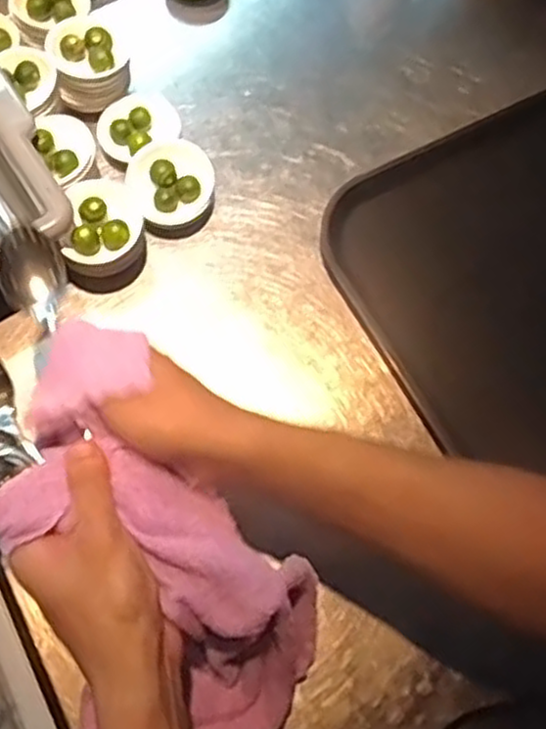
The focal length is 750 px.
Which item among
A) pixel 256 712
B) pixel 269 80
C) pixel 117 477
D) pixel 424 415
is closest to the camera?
pixel 117 477

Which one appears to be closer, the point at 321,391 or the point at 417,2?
the point at 321,391

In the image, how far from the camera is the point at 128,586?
41.2 centimetres

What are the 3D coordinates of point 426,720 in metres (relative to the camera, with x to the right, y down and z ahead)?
(0.101, 0.234, 0.572)

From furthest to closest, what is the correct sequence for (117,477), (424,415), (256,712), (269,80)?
(269,80) → (424,415) → (256,712) → (117,477)

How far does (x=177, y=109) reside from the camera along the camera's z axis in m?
0.70

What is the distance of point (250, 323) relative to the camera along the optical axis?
65.2 cm

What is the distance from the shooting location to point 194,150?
0.65 m

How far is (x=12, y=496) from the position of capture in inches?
17.09

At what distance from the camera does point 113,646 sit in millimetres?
403

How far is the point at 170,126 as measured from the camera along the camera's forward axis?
677 mm

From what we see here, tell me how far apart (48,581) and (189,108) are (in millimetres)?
468

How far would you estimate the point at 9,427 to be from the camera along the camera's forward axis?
18.06 inches

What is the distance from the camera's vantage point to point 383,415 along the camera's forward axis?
631 millimetres

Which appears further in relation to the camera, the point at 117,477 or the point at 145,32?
the point at 145,32

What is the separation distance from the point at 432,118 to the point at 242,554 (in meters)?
0.47

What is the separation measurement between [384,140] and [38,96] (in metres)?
0.33

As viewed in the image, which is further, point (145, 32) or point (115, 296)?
point (145, 32)

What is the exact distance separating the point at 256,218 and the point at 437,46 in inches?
11.47

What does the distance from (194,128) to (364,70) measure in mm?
188

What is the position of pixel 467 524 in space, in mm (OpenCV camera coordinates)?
(99, 79, 420)

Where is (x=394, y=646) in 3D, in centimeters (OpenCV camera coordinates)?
(8.4, 19.3, 58.5)

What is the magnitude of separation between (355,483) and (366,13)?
54.9cm
